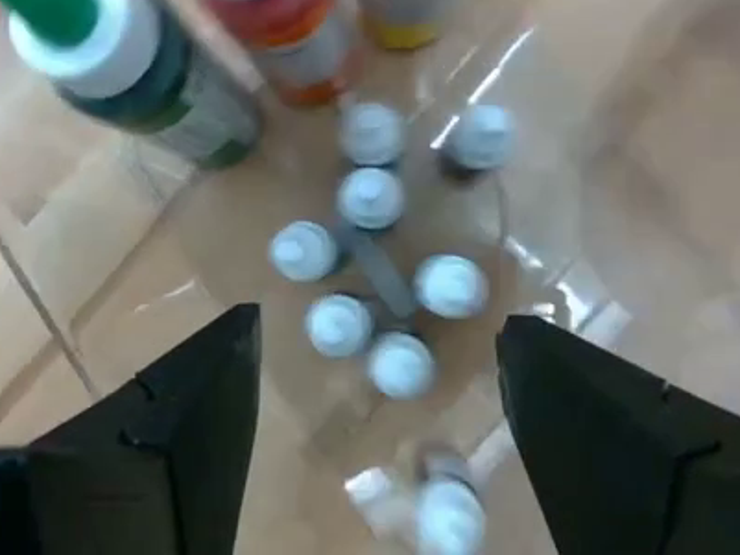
Query: Could you work out how far sideways the hand needs to shift to line up with the green-capped bottle at pixel x=113, y=48?
Result: From here, 55 mm left.
Query: How far is the green-capped bottle at pixel x=113, y=48 displaced vertically from the end effector's aim, in the end effector frame?
Result: 48 mm up relative to the gripper axis.
Query: Would a 67 mm advance of the TCP along its approach vector fall short of the green-capped bottle at pixel x=113, y=48? (yes/no)
Result: No
